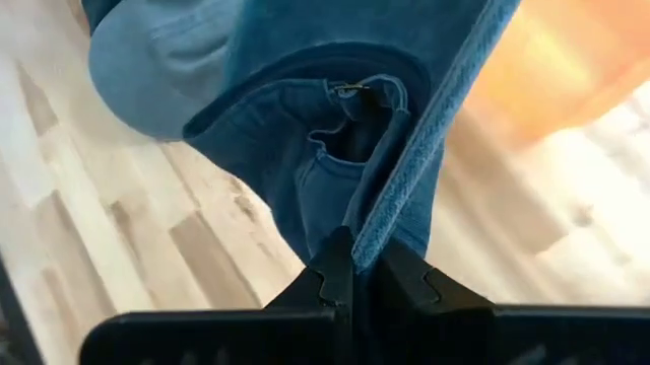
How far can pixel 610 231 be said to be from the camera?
0.261 m

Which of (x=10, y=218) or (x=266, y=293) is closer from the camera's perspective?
(x=266, y=293)

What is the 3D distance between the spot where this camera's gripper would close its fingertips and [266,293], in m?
0.226

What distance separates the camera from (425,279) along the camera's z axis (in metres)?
0.069

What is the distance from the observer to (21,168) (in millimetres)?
378

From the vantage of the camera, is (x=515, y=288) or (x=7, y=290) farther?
(x=7, y=290)

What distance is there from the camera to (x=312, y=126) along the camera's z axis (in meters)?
0.144

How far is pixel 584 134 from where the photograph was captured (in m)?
0.275

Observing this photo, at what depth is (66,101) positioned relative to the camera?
0.381 metres

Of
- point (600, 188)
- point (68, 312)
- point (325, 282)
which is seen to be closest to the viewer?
point (325, 282)

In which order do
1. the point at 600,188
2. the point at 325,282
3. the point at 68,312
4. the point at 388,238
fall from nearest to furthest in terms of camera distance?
1. the point at 325,282
2. the point at 388,238
3. the point at 600,188
4. the point at 68,312

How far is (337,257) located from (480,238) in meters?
0.236

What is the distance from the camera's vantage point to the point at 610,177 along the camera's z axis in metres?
0.267

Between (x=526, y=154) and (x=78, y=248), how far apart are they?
455mm

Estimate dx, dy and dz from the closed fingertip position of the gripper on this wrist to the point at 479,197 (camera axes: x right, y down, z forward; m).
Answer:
(0.118, -0.006, 0.175)

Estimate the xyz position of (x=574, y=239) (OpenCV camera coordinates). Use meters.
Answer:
(0.198, 0.046, 0.265)

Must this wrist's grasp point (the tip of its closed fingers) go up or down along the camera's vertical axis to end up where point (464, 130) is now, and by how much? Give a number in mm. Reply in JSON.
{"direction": "up", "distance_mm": 66}

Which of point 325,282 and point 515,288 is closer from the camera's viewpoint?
point 325,282

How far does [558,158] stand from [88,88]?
0.492 metres

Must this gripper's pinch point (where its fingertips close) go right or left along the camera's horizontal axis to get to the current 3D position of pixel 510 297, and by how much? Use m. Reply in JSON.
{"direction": "right", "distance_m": 0.136}

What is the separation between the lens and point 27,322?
13.64 inches

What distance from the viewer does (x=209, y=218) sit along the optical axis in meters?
0.327

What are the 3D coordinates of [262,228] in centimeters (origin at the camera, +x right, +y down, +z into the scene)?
(-6.6, 4.4, 31.6)

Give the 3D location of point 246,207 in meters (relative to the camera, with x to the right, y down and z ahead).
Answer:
(-0.083, 0.024, 0.322)

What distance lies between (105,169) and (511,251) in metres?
0.413

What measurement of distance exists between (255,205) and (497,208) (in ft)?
0.717

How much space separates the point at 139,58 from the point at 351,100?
0.260 m
